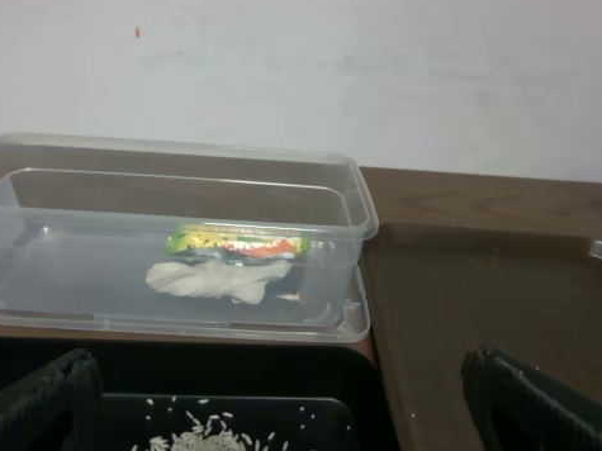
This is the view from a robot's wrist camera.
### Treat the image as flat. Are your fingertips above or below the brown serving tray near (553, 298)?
below

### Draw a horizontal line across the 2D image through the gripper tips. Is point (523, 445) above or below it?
below

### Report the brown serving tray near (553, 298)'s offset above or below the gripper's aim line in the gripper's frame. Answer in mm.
down 155 mm

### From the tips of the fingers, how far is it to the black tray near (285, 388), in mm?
190 mm

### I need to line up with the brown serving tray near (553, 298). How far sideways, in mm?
right 252 mm

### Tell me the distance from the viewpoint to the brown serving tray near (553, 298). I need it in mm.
375 mm

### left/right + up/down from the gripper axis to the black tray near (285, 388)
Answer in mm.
right 5 mm, down 144 mm

